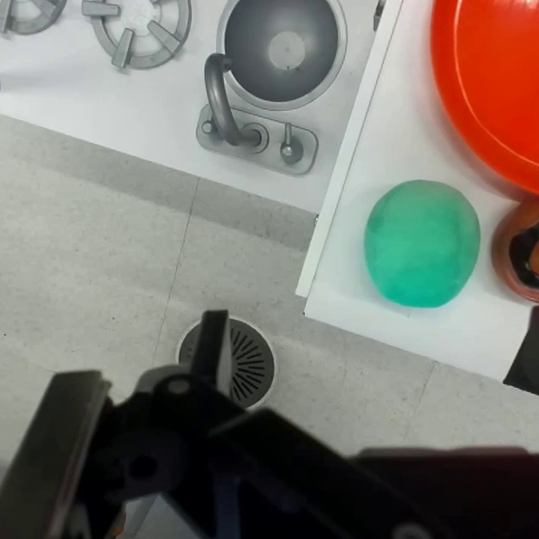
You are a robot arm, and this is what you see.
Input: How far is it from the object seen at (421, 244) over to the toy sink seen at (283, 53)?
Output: 51.6cm
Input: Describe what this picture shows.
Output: A black robot gripper hangs over a play-kitchen-like scene with a small grey sink and burners on a white counter, and a green rounded object beside a red dish on another white surface.
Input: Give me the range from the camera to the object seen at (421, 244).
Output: 27.8cm
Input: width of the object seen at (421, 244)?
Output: 6.0cm
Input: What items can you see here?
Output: Sink with faucet, stove burners, green rounded object, red dish, brown pot, round grate, black gripper
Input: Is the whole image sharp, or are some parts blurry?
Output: Some parts are blurry, especially the gripper up close
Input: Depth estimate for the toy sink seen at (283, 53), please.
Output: 71.4cm
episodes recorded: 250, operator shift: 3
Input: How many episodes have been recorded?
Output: 250 episodes
